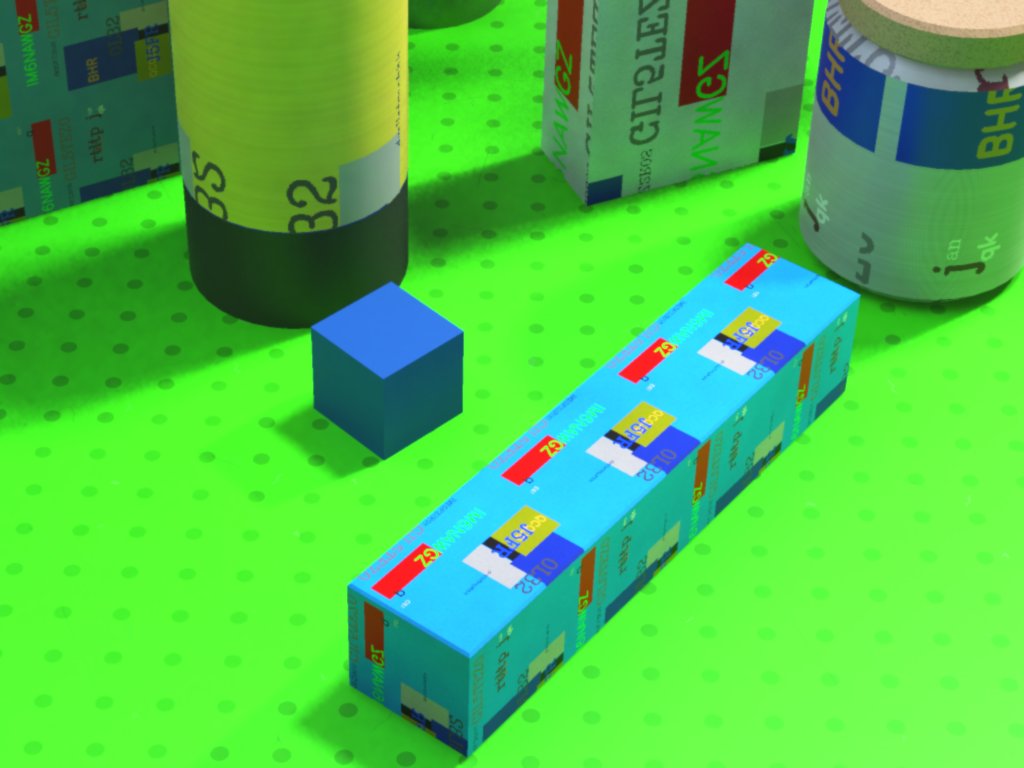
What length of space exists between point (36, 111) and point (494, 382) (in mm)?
186

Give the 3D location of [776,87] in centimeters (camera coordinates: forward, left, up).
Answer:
(85.9, -9.6, 10.7)

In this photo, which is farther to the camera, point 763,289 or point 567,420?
point 763,289

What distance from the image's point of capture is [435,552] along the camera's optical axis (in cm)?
66.2

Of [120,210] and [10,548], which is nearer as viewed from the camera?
[10,548]

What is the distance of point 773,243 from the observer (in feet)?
2.765

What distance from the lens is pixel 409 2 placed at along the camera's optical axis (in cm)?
93.5

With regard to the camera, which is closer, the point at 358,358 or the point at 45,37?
the point at 358,358

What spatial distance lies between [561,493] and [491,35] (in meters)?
0.311

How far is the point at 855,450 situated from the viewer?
0.761 m

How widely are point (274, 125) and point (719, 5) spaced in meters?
0.173

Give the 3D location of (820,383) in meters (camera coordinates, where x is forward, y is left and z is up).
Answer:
(0.760, -0.099, 0.000)

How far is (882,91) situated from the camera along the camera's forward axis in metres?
0.766

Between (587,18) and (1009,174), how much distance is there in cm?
15.2

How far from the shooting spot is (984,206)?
788mm

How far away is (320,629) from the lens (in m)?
0.696

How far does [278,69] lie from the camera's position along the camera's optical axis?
73.2 cm

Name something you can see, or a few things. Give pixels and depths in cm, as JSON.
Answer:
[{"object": "box", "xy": [596, 498], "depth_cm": 68.0}]
